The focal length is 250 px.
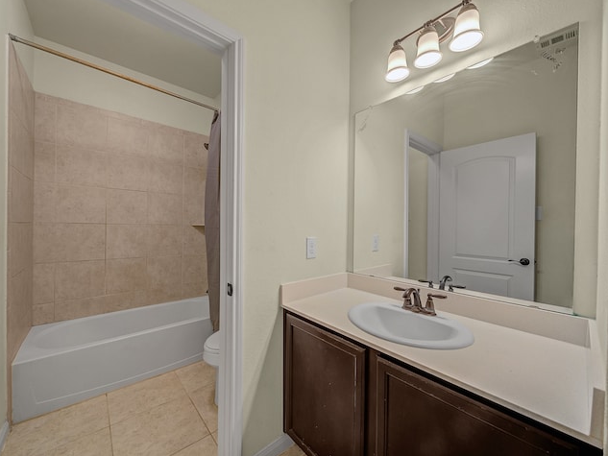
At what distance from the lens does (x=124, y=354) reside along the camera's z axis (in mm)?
1846

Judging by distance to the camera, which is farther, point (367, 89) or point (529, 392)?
point (367, 89)

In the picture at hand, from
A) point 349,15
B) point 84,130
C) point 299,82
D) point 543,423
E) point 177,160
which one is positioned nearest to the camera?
point 543,423

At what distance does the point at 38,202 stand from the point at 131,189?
2.05ft

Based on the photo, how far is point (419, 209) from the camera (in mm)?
1391

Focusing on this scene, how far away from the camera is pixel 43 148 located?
1.97 metres

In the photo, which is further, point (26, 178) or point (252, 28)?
point (26, 178)

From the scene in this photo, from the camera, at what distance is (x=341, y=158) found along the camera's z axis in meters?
1.62

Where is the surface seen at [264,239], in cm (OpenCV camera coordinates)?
(-20, 6, 125)

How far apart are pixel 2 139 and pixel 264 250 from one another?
5.05 ft

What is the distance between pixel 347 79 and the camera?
1656mm

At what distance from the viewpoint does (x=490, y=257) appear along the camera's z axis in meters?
1.11

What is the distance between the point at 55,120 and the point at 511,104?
3.05m

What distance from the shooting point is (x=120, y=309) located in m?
2.34

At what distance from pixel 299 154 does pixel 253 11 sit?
27.1 inches

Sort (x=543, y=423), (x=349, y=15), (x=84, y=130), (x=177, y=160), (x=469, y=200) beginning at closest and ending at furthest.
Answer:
(x=543, y=423) < (x=469, y=200) < (x=349, y=15) < (x=84, y=130) < (x=177, y=160)

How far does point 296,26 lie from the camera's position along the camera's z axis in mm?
1359

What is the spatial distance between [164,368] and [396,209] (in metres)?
2.15

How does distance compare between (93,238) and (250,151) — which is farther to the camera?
(93,238)

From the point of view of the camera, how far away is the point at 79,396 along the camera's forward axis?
5.48ft

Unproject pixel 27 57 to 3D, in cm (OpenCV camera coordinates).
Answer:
(-197, -122, 178)

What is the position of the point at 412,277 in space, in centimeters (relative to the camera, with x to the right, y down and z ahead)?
(60, 27, 137)

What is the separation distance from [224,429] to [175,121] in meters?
2.74
